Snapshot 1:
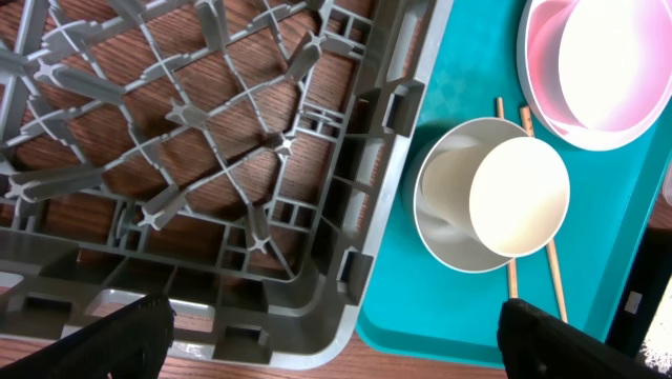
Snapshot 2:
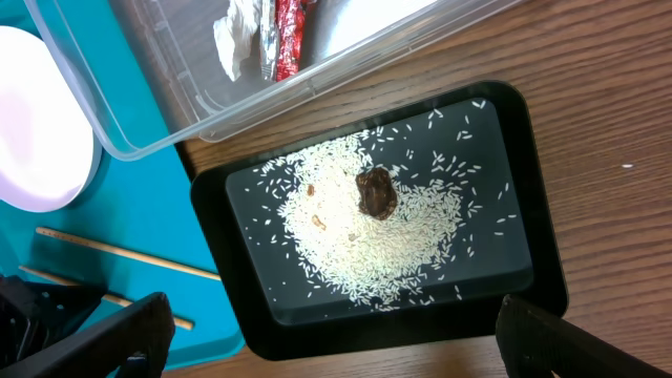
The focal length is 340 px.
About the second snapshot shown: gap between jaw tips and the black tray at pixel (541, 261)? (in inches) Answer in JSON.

{"answer_in": 9.7}

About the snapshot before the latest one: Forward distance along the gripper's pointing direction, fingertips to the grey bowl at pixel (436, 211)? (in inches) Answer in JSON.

{"answer_in": 6.0}

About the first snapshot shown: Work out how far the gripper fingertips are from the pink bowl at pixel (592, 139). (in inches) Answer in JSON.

{"answer_in": 13.5}

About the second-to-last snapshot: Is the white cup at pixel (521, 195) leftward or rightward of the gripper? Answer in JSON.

{"answer": "right"}

